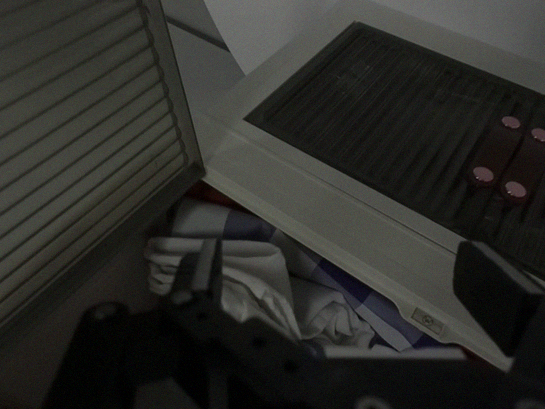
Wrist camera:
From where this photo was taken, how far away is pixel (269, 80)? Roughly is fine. Roughly 40cm from the viewpoint.
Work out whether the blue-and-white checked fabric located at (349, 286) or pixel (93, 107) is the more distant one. My answer is the blue-and-white checked fabric located at (349, 286).
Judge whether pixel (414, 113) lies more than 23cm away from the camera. Yes
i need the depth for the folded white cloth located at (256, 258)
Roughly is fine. Around 30cm.
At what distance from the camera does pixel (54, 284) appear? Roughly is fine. The camera is 26cm from pixel (54, 284).
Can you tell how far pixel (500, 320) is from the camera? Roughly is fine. 14cm from the camera.
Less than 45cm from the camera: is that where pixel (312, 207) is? Yes
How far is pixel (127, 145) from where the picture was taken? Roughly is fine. Estimated at 27cm.
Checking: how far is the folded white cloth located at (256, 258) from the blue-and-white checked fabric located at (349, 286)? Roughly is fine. About 7cm apart.
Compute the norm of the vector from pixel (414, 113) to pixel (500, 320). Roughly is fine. 28cm or so.
